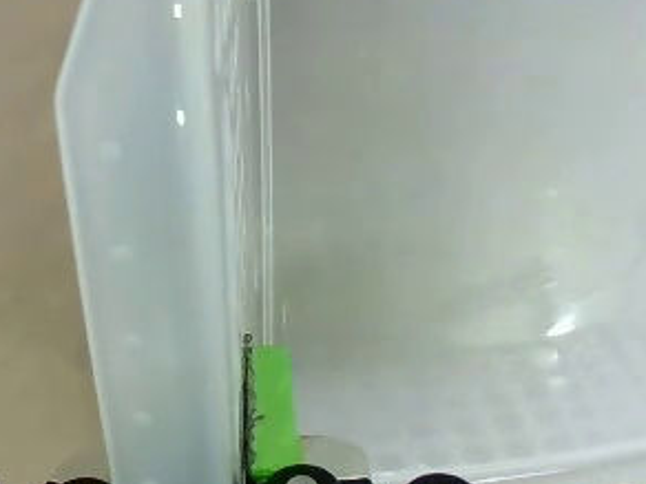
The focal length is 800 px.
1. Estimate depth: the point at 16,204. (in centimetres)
Depth: 16.0 centimetres.
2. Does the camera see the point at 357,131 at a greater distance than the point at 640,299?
No.
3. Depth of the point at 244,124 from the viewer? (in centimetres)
Close to 16.2 centimetres.
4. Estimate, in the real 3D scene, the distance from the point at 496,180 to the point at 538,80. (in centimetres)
~2.4 centimetres
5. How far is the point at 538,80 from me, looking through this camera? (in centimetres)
It's roughly 17.1 centimetres from the lens.
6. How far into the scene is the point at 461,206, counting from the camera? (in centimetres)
Approximately 18.1 centimetres.
